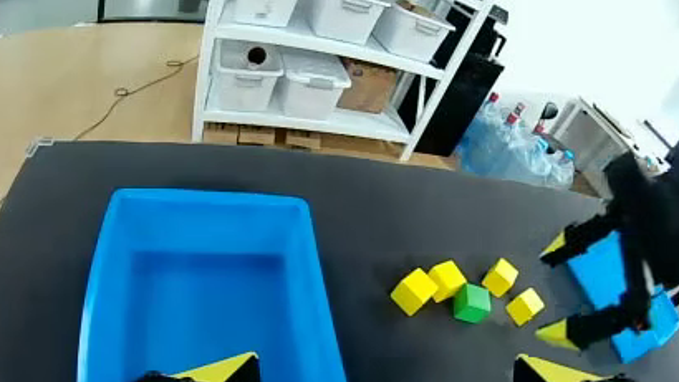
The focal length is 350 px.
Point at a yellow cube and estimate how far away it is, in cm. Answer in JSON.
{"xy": [419, 286], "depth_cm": 33.5}
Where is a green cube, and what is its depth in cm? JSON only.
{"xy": [474, 300], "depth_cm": 35.6}
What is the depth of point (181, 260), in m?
0.28
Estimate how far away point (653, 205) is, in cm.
18.6
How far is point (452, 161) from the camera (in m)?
2.08
